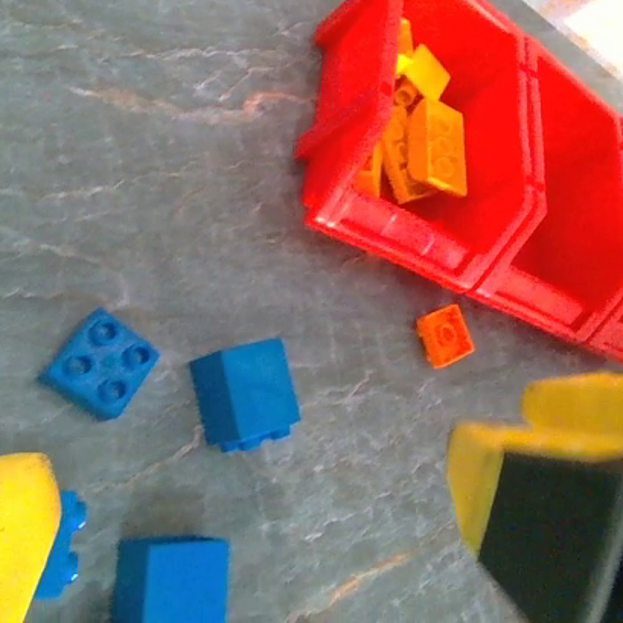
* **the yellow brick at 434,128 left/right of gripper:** Right
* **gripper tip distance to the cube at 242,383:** 6.4 inches
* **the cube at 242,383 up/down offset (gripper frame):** Down by 3.3 inches
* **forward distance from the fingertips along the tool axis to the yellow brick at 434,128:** 12.3 inches
